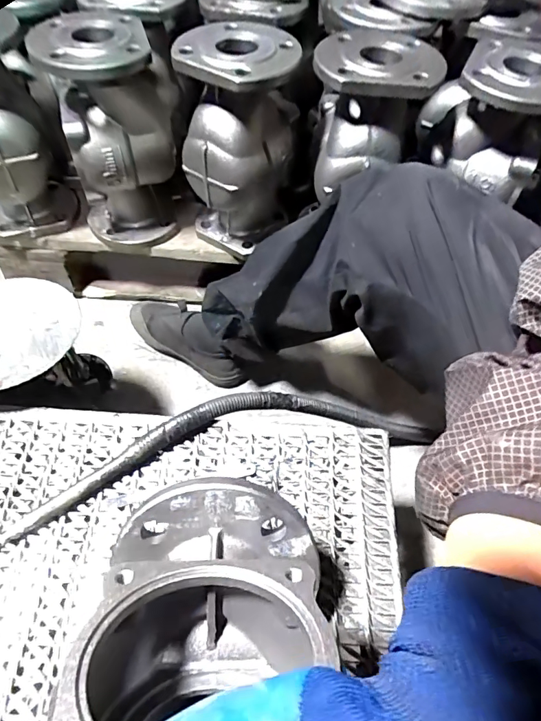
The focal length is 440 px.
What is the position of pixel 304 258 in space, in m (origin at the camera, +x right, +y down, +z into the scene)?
(0.038, -0.115, 0.504)

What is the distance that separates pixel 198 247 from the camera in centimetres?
77.2

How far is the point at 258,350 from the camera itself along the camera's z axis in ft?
2.270

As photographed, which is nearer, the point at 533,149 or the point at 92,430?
the point at 92,430

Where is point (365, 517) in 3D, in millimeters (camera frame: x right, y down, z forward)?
(92, 154, 429)

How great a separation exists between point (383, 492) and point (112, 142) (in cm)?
57.3

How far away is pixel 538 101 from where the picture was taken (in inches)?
20.84

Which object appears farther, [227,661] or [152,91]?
[152,91]

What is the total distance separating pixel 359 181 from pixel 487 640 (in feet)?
1.292

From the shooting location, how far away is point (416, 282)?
40.5cm

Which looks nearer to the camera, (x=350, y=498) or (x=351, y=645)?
(x=351, y=645)

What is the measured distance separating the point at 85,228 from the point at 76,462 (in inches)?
18.37

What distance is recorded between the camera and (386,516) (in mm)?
428

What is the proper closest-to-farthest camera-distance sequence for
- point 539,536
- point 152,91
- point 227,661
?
point 539,536 < point 227,661 < point 152,91

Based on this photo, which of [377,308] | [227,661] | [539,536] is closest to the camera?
[539,536]

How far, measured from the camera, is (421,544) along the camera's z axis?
619 mm

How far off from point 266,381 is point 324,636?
0.564 m

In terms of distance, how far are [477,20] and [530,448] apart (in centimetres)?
69.1

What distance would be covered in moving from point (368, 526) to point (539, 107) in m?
0.515

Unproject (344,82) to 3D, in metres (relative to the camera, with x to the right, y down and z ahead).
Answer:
(0.088, -0.332, 0.538)

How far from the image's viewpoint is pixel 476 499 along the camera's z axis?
7.73 inches

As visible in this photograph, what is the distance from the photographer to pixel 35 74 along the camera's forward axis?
0.677 m

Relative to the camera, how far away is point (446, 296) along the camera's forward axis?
379mm
